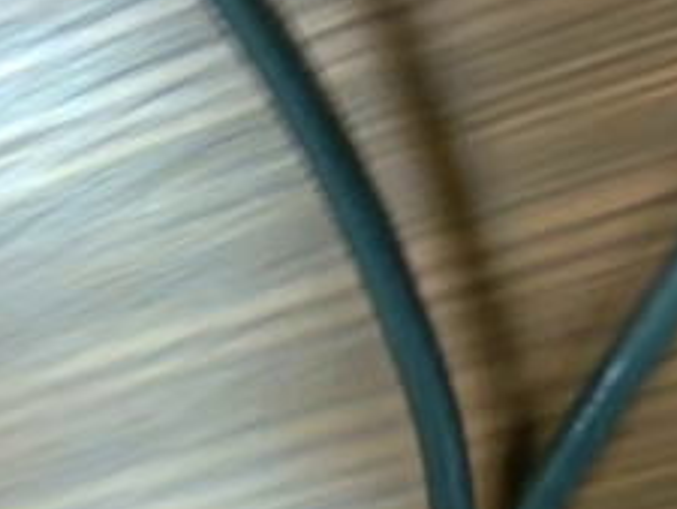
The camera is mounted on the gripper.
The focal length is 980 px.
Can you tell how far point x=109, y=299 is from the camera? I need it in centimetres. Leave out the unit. 9.1
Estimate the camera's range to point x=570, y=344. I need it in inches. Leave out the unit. 3.3
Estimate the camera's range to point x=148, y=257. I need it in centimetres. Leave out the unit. 8.9
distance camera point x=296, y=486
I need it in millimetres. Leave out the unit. 93
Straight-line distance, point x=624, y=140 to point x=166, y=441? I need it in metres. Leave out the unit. 0.050
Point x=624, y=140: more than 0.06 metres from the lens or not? yes
